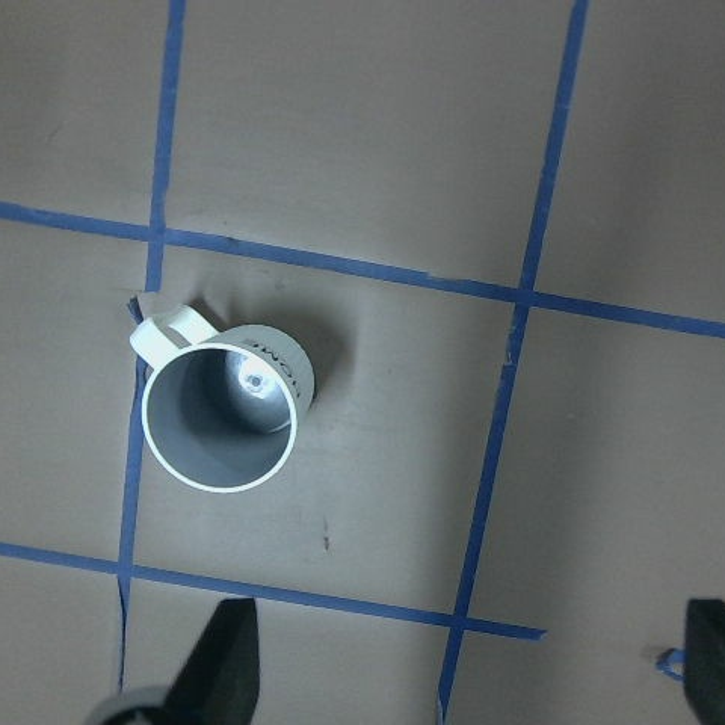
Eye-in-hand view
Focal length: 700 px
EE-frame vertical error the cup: up 0.4 cm
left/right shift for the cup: left 13.6 cm
